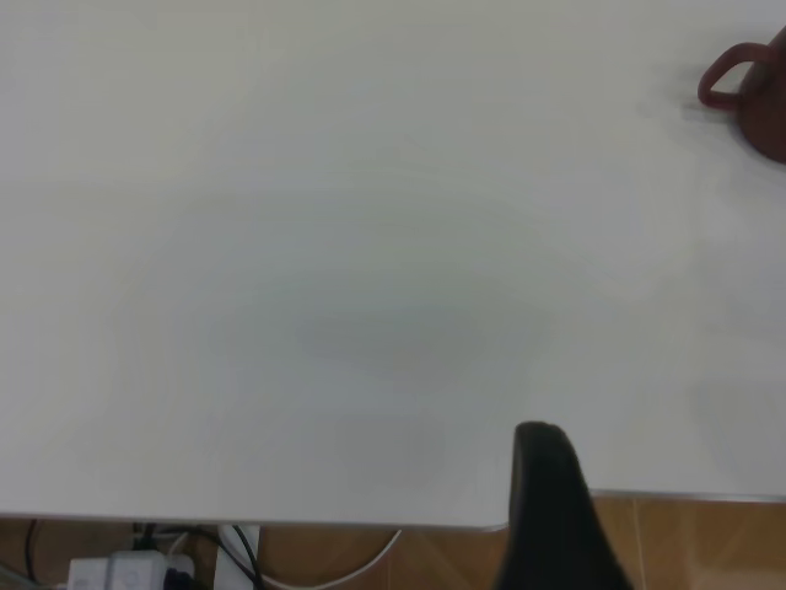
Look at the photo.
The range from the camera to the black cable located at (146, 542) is 1.676 m.
